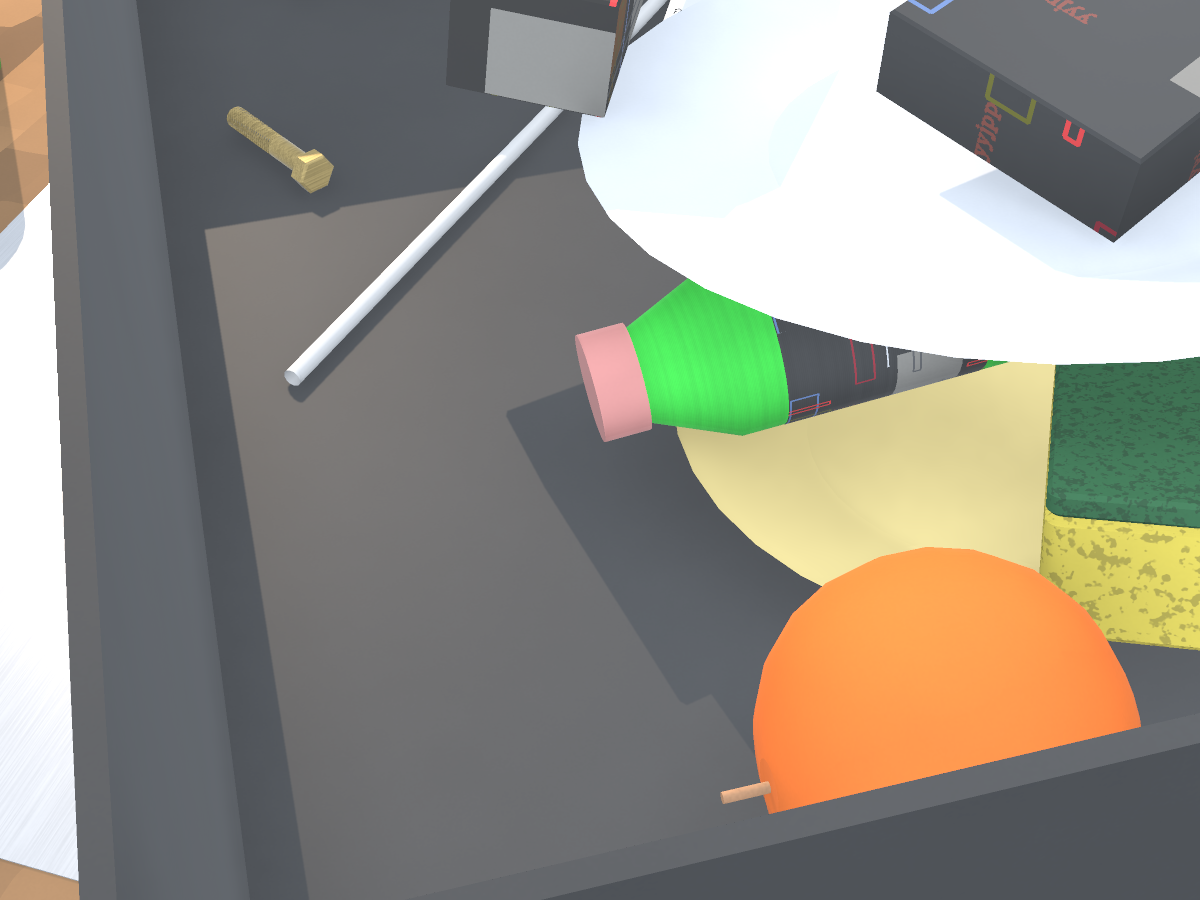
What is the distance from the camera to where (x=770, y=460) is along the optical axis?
1.551 feet

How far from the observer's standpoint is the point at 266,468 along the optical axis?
0.490 meters

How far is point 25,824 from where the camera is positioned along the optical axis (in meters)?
0.405

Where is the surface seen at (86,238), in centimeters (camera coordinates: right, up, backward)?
(-9.2, 3.8, -30.5)

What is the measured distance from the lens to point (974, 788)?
20.2cm

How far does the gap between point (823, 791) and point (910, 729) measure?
2.3cm

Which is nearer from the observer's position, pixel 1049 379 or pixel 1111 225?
pixel 1111 225

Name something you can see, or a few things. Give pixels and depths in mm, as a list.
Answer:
- bolt (300, 162): 584 mm

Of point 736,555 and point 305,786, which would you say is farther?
point 736,555

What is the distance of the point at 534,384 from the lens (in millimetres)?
514

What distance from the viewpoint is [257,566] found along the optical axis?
1.514ft

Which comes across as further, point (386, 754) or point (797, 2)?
point (797, 2)

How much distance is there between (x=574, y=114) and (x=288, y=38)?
0.418ft

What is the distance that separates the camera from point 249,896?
15.20 inches

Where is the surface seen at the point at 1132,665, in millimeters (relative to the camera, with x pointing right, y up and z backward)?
(134, -54, -430)

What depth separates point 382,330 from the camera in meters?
0.535

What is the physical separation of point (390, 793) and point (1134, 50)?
0.856 feet

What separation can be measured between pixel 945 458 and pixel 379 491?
0.160 metres
